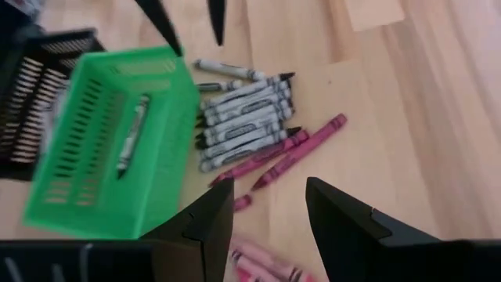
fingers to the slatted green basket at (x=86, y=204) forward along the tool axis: 0.105 m
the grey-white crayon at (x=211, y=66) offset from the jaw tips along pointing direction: 0.163 m
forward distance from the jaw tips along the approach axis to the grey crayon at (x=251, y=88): 0.134 m
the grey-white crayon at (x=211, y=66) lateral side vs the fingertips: left
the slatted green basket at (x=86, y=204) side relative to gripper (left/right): left
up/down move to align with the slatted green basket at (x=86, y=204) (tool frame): 0.081 m down
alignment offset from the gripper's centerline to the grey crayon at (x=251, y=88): 0.008 m to the left / 0.021 m up
